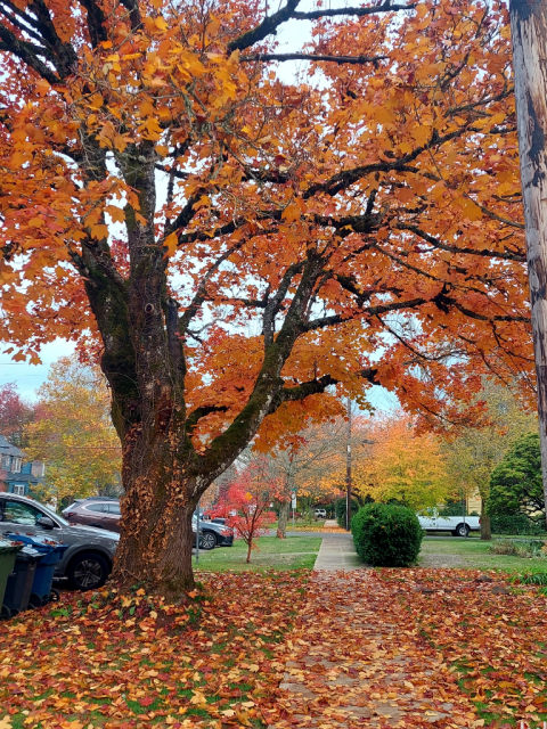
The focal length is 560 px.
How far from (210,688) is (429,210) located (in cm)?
754

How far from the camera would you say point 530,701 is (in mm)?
4426

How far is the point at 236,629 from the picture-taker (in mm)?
6582

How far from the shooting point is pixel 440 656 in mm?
5668

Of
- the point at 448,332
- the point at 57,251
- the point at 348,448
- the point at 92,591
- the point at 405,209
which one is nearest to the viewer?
the point at 57,251

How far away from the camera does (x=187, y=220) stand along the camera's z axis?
26.6 feet

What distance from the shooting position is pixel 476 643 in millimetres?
6242

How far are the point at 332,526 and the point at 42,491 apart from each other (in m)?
18.7

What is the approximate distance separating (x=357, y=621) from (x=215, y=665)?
113 inches

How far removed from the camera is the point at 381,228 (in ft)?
28.2

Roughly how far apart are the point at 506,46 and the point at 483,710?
669 cm

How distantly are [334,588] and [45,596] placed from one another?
4993 millimetres

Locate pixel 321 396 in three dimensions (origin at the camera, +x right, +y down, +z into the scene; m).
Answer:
(0.91, 0.61, 10.50)

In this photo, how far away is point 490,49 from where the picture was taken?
6266 millimetres

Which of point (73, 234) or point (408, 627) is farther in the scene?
point (408, 627)

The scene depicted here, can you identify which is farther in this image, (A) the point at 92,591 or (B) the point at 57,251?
(A) the point at 92,591

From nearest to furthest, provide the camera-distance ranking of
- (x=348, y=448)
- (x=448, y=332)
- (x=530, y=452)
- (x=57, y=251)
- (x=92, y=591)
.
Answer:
(x=57, y=251) → (x=92, y=591) → (x=448, y=332) → (x=530, y=452) → (x=348, y=448)

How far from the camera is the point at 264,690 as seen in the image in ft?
15.1

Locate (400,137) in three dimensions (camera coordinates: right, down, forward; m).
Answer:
(1.30, -2.33, 5.72)

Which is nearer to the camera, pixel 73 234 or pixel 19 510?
pixel 73 234

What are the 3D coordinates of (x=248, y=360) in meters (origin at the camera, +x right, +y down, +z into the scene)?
(-0.45, -0.07, 10.34)

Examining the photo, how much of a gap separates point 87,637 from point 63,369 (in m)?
31.8

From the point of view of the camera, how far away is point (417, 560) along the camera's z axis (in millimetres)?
14945
